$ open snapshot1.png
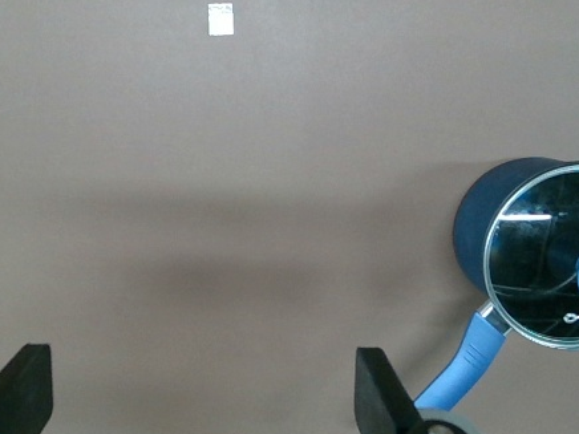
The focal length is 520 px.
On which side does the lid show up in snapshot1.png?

right

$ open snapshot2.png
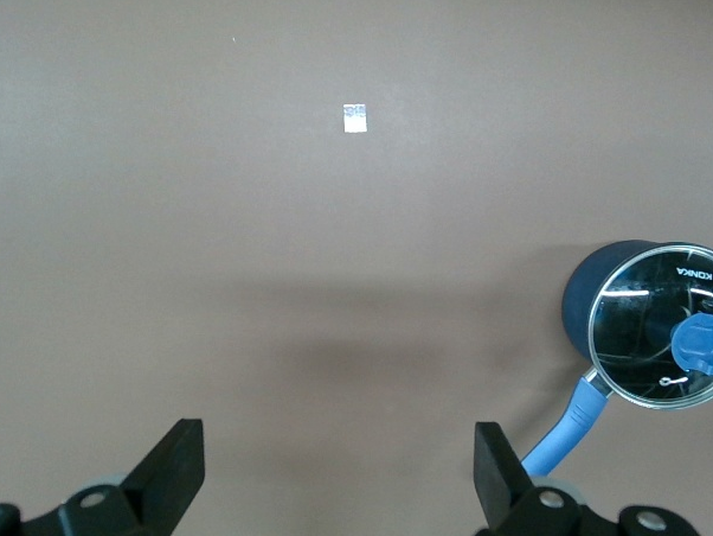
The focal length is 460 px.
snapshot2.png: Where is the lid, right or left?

right

